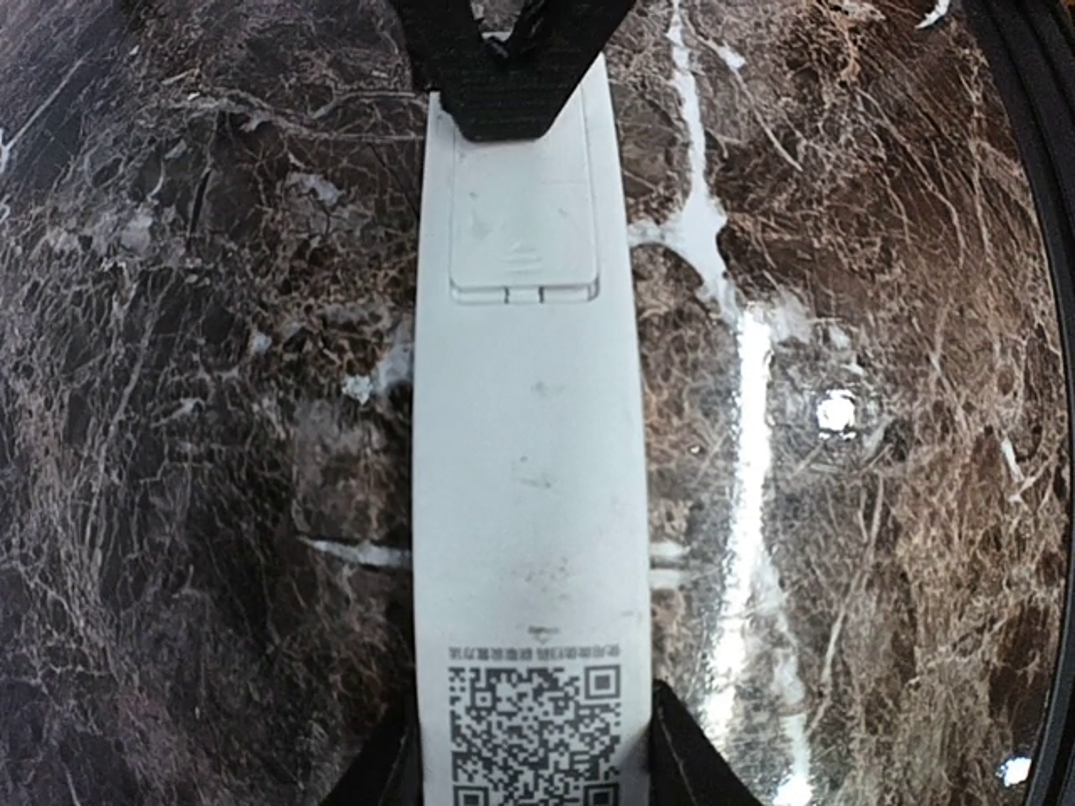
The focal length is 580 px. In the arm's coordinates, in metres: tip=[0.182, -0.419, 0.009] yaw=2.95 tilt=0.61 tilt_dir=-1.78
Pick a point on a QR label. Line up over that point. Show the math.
QR label: pixel (534, 729)
Going straight down, the gripper lands at: (536, 704)
Gap right in the picture ≈ -0.001 m
Gap up in the picture ≈ 0.003 m
Picture right, in the arm's axes = (cos(yaw), sin(yaw)) = (cos(2.95), sin(2.95)) = (-0.982, 0.190)
Picture up, in the arm's axes = (-sin(yaw), cos(yaw)) = (-0.190, -0.982)
Move = gap right × picture right + gap up × picture up = -0.001 × (-0.982, 0.190) + 0.003 × (-0.190, -0.982) = (0.000, -0.003) m
New position = tip + move = (0.182, -0.419) + (0.000, -0.003) = (0.182, -0.422) m
Length of the move = √(0.000² + (-0.003)²) = 0.003 m
Lined up to begin with (within 0.02 m)? 0.003 < 0.02, so yes
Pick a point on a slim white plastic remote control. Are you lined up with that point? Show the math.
Slim white plastic remote control: pixel (531, 541)
Going straight down, the gripper lands at: (536, 704)
Gap right in the picture ≈ -0.001 m
Gap up in the picture ≈ 0.031 m
Picture right, in the arm's axes = (cos(yaw), sin(yaw)) = (cos(2.95), sin(2.95)) = (-0.982, 0.190)
Picture up, in the arm's axes = (-sin(yaw), cos(yaw)) = (-0.190, -0.982)
Move = gap right × picture right + gap up × picture up = -0.001 × (-0.982, 0.190) + 0.031 × (-0.190, -0.982) = (-0.005, -0.031) m
New position = tip + move = (0.182, -0.419) + (-0.005, -0.031) = (0.177, -0.450) m
Length of the move = √((-0.005)² + (-0.031)²) = 0.031 m
Lined up (within 0.02 m)? 0.031 ≥ 0.02, so no
